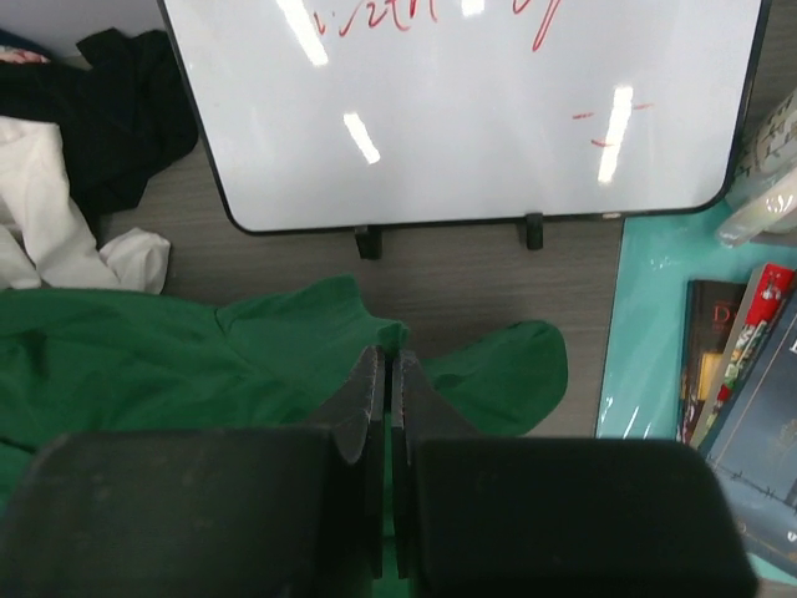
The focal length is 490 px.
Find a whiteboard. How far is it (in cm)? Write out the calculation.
Location: (350, 112)
Opposite edges: (199, 115), (739, 115)
Span in the image = 739 - 199 = 540 px
True span ≈ 41.2 cm
Distance from the camera = focal length · true span / span in the image = 490 · 41.2 / 540 = 37.4 cm
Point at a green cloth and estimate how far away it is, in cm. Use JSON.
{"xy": [95, 360], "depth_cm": 47.3}
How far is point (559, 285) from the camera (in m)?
0.416
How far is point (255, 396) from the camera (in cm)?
43.6
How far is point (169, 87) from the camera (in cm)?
50.2
